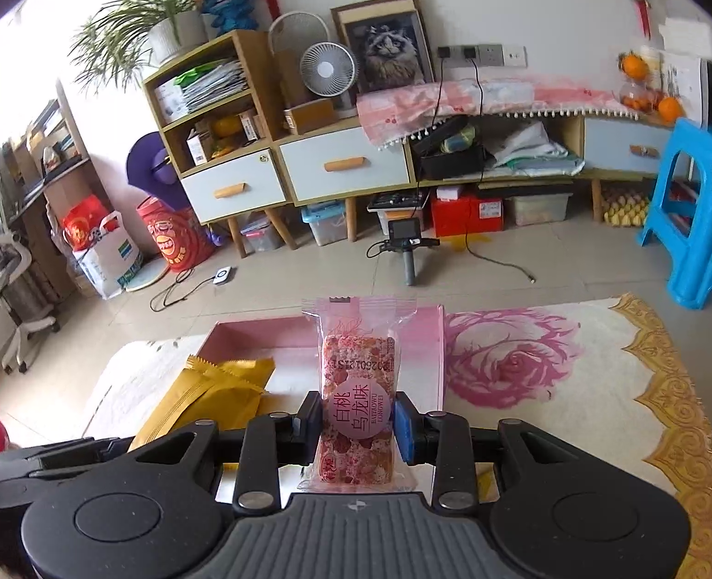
Depth of the surface at <366, 150> from the viewer? A rough figure will do.

About 95 cm

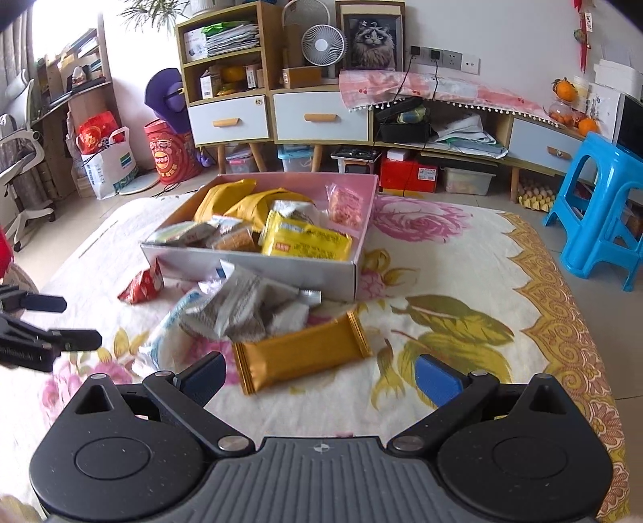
Depth of the gold bar @ <302, 352> from the viewer? A rough figure will do.

About 23 cm

